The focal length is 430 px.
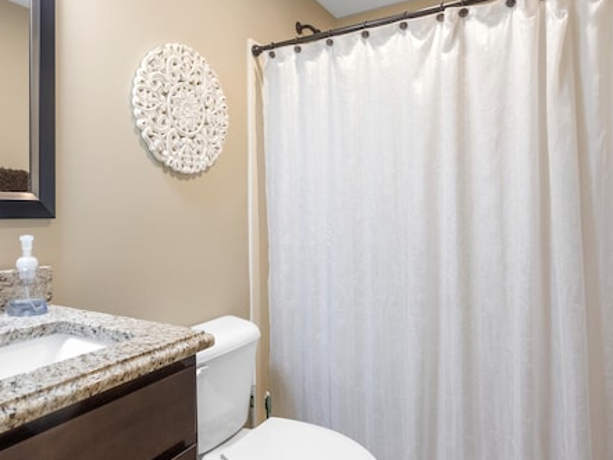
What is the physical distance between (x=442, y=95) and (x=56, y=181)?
131 cm

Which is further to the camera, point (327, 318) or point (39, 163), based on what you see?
point (327, 318)

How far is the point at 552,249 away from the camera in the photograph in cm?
142

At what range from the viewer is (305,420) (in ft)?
6.34

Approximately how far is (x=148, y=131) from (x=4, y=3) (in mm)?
482

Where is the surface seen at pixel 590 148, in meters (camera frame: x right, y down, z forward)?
(0.91, -0.26, 1.39)

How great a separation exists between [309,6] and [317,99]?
850mm

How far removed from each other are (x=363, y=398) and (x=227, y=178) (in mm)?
1081

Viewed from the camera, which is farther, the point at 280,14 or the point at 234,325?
the point at 280,14

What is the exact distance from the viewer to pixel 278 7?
210cm

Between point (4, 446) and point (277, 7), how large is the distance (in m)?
2.08

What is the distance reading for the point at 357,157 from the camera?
176 centimetres

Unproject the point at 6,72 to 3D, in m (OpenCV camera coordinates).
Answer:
(-0.76, -0.40, 1.07)

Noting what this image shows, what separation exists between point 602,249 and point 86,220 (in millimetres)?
1611

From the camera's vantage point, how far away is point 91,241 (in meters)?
1.27

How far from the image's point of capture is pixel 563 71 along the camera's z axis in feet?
4.56

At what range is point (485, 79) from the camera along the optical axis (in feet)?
4.95

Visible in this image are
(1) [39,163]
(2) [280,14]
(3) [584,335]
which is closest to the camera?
(1) [39,163]

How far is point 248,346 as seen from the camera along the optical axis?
155 cm

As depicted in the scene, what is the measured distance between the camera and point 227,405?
1464mm

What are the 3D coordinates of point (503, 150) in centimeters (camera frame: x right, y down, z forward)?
(69, -28, 150)

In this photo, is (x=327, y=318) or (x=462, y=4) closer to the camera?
(x=462, y=4)

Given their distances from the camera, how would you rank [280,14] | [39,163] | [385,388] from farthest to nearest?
[280,14], [385,388], [39,163]
